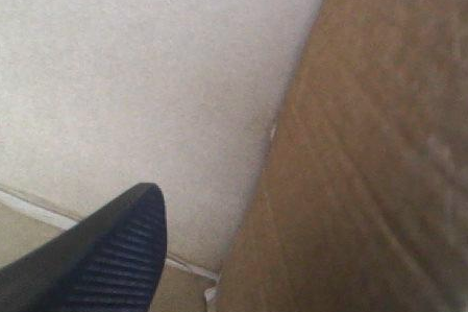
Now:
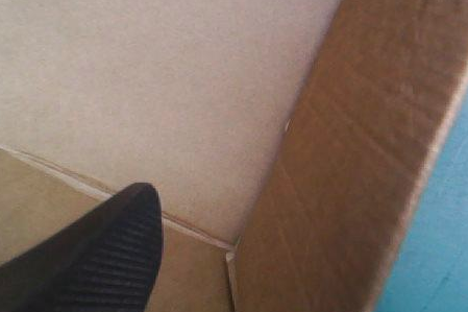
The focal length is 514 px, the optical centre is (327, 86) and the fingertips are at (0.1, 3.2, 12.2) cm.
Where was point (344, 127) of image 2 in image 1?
[340, 173]
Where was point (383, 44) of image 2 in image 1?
[398, 50]
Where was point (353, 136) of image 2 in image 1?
[353, 195]
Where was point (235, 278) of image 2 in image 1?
out of view
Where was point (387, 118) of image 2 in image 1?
[405, 188]
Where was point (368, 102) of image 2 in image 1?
[375, 146]
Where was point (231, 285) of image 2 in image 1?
out of view
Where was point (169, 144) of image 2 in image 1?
[124, 153]
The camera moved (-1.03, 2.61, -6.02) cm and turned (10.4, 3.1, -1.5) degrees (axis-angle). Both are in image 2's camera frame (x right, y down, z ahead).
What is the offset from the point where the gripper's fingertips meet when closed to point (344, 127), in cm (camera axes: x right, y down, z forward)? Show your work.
In image 1: (340, 173)
Lens distortion: small
Corrected for the turn = (340, 173) rotated by (-10.4, -3.1, 1.5) degrees = (308, 273)
Parallax in y = 273 − 127 = 146 px
Pixels from centre = 273 − 86 = 187 px
Depth = (focal length × move down − pixels from centre × move ahead) / parallax = (514 × 2.61 − 187 × (-6.02)) / 146 = (1341.54 − (-1125.74)) / 146 = 2467.28 / 146 = 16.9 cm
Right of the camera = (x − centre x) × depth / focal length = (344 − 327) × 16.9 / 514 = 0.6 cm
Down from the camera = (y − centre y) × depth / focal length = (127 − 86) × 16.9 / 514 = 1.3 cm
From the fingertips = (right, down, depth) − fingertips = (0.6, 1.3, 16.9) − (0.1, 3.2, 12.2) = (0.5, -1.9, 4.7) cm
Between the fingers? no
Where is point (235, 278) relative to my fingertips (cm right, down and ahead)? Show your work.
In image 1: out of view, so can't triangulate
Depth by eye ≈ 20.2 cm
Right of the camera = (x − centre x) × depth / focal length = (235 − 327) × 20.2 / 514 = -3.6 cm
Down from the camera = (y − centre y) × depth / focal length = (278 − 86) × 20.2 / 514 = 7.5 cm
From the fingertips = (right, down, depth) − fingertips = (-3.6, 7.5, 20.2) − (0.1, 3.2, 12.2) = (-3.7, 4.3, 8.0) cm
Between the fingers? no
